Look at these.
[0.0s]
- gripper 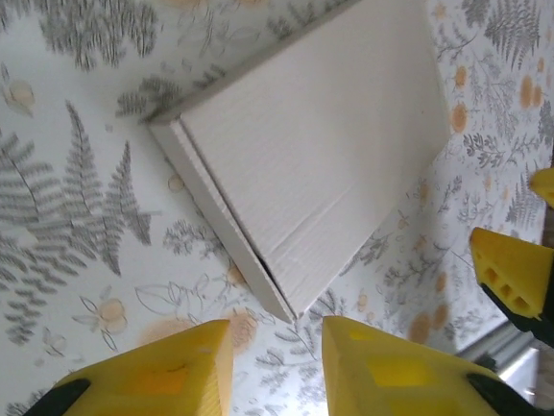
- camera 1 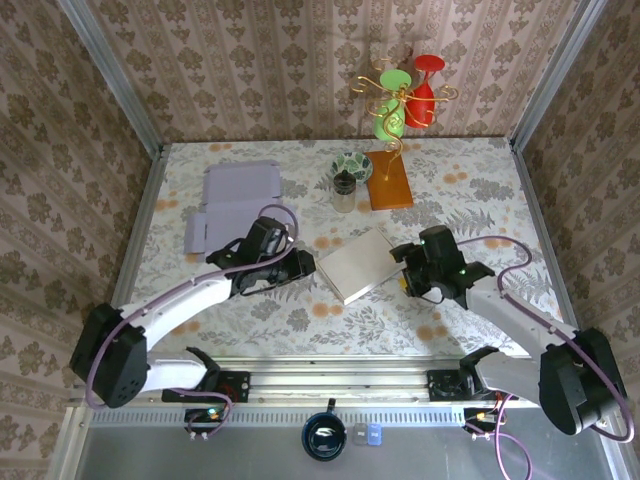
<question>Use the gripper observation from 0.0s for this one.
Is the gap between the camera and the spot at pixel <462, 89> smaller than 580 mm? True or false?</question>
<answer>True.</answer>
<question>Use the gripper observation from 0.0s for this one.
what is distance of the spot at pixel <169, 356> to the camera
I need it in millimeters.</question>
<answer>72 mm.</answer>
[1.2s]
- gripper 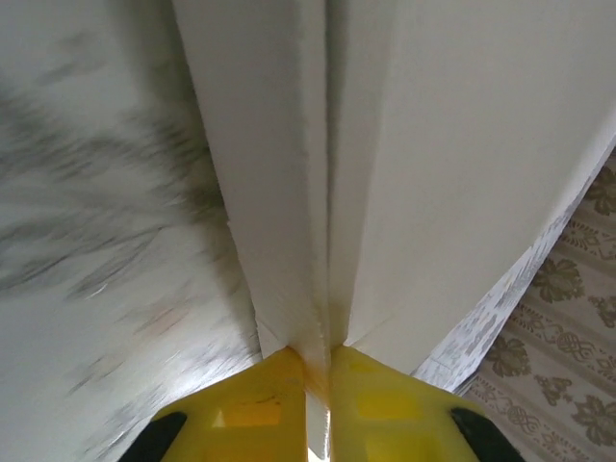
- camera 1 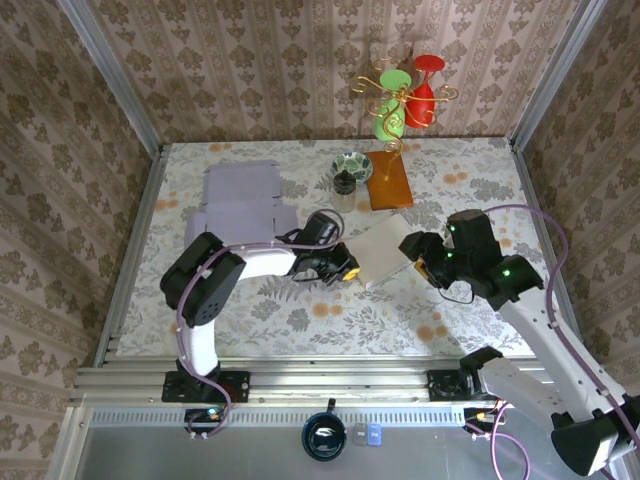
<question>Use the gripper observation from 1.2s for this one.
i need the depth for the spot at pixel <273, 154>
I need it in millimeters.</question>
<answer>56 mm.</answer>
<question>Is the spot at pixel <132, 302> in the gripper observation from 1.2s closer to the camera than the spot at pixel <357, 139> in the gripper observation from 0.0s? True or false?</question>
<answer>True.</answer>
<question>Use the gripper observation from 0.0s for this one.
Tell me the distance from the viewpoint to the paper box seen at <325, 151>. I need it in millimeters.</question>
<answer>205 mm.</answer>
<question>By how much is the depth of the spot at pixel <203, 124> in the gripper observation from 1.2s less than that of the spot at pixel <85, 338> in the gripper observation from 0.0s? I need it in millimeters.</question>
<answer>103 mm.</answer>
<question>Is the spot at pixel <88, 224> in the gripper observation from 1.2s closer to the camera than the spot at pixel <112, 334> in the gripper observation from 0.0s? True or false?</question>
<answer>True.</answer>
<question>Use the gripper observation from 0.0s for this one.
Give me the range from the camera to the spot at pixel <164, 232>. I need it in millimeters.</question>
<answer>185 mm.</answer>
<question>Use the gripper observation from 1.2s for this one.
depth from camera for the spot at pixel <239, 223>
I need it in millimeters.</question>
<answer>77 mm.</answer>
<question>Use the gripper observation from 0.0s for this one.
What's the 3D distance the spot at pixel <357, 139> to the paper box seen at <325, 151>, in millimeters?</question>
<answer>29 mm.</answer>
